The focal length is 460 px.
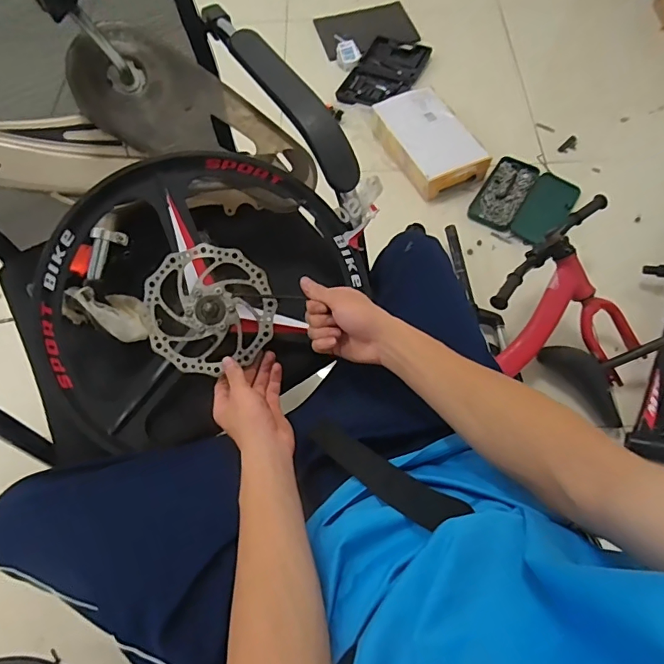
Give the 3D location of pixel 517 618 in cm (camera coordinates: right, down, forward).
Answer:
(11.5, 17.8, 28.3)

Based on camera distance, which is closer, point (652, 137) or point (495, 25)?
point (652, 137)

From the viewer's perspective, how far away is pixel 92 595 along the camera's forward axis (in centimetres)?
45.5

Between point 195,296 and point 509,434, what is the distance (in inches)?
14.65

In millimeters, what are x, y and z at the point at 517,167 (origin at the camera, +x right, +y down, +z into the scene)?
(543, -480, 1374)

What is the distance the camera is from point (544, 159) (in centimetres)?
139.0

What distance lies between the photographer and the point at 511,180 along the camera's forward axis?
1.353 meters

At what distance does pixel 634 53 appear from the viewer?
5.377 feet

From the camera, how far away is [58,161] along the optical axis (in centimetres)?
60.8

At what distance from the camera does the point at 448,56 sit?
1589 mm

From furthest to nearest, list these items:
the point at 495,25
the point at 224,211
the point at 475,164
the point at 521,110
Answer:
1. the point at 495,25
2. the point at 521,110
3. the point at 475,164
4. the point at 224,211

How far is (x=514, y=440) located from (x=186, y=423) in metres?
0.398

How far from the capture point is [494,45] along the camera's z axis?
1591 mm

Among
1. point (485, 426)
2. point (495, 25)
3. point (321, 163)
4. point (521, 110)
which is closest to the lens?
point (485, 426)

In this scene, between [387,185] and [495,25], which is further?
[495,25]

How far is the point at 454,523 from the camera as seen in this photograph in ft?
1.101

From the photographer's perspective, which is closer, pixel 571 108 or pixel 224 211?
pixel 224 211

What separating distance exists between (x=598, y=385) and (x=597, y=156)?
75.2 centimetres

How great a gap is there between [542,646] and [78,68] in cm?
75.8

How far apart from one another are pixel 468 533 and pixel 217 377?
33.4 cm

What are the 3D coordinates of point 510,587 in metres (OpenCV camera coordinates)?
(0.116, 0.166, 0.297)

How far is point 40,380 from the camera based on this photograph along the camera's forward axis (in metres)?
0.646

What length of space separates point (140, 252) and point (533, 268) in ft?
2.749
